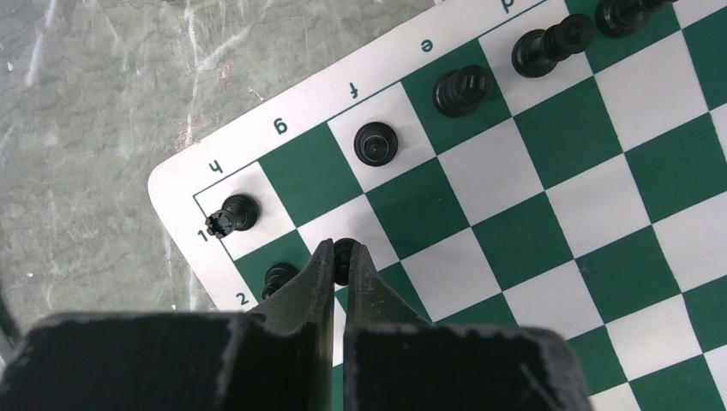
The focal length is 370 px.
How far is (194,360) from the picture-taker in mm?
32

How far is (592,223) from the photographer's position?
170 millimetres

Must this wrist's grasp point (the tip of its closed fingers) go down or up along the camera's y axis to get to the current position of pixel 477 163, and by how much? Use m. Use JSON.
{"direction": "up", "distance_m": 0.038}

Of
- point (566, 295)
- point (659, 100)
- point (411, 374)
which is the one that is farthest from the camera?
point (566, 295)

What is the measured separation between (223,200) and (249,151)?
0.027 metres

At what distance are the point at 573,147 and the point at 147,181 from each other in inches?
7.88

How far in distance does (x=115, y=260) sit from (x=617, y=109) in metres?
0.250

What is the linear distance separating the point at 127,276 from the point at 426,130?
0.169m

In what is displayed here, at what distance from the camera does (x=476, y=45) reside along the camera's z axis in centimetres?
15.7

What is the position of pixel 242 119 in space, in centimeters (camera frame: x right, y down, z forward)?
(-5.5, -4.0, 16.8)

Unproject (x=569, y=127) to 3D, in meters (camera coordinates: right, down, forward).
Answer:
(0.091, -0.035, 0.161)

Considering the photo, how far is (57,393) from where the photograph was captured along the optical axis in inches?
1.19

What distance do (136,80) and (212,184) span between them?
2.29 inches

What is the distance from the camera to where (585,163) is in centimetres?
16.4

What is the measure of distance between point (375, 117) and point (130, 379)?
5.79 inches

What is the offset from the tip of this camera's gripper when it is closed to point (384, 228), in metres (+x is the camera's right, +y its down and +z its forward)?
(0.016, -0.008, 0.027)

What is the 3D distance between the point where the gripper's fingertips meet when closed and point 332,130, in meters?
0.056

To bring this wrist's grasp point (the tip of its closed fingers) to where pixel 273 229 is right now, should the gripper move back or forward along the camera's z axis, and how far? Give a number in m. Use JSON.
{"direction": "forward", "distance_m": 0.030}

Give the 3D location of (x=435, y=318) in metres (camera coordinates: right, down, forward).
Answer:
(0.036, 0.055, 0.184)

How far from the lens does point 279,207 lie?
17.7cm

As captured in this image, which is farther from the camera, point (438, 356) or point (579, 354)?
point (579, 354)

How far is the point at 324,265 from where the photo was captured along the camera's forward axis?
0.366ft

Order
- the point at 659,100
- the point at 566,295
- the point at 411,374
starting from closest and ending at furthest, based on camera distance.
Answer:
the point at 411,374 → the point at 659,100 → the point at 566,295

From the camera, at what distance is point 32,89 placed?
0.173 metres

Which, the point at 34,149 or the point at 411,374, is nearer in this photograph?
the point at 411,374

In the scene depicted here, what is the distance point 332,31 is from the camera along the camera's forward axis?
6.30 inches
